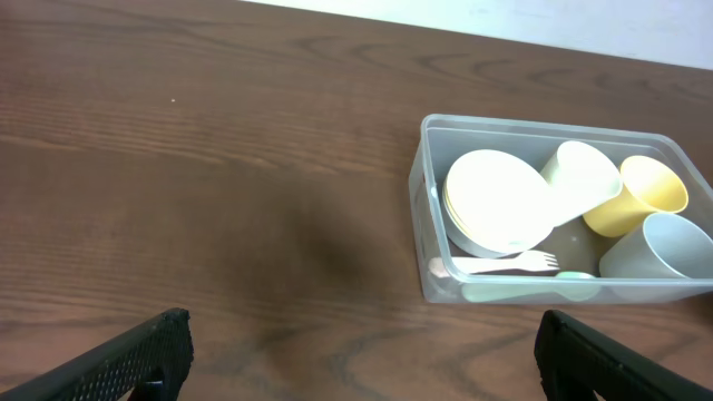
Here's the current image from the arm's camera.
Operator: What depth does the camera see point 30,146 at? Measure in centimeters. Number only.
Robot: 40.0
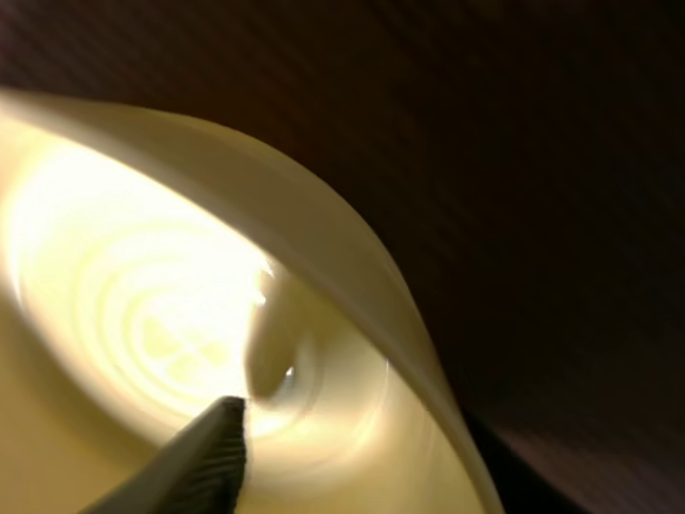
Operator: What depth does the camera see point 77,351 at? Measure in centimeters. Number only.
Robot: 10.9
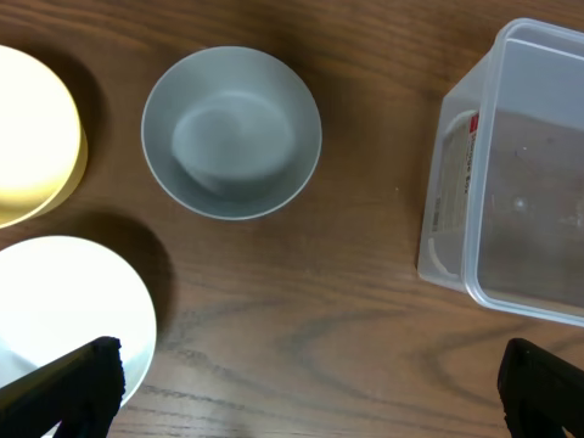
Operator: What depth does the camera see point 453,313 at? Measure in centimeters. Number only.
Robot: 32.1
